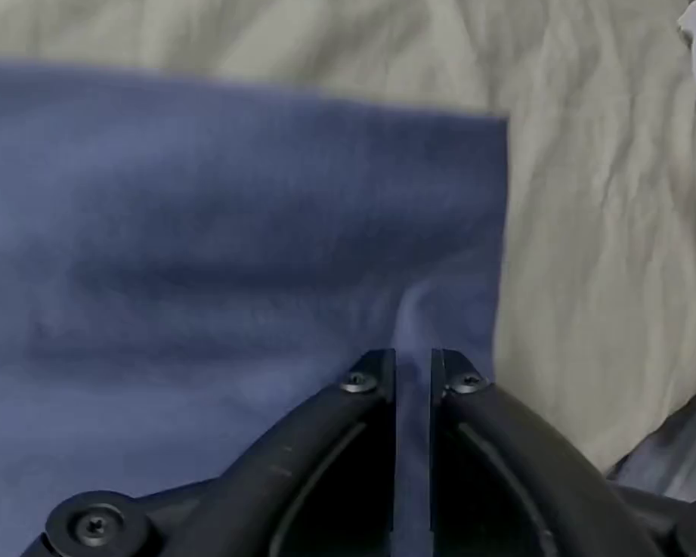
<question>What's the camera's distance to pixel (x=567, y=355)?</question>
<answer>20.3 cm.</answer>
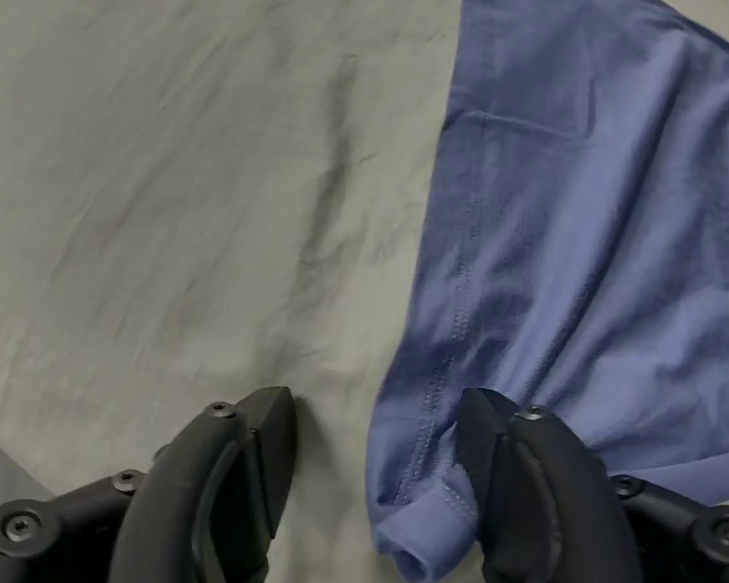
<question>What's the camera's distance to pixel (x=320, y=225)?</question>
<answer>13.2 cm.</answer>
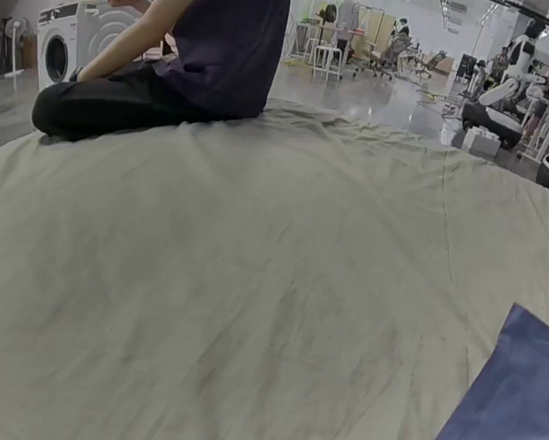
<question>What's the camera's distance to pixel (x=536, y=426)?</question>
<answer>18.9 cm.</answer>
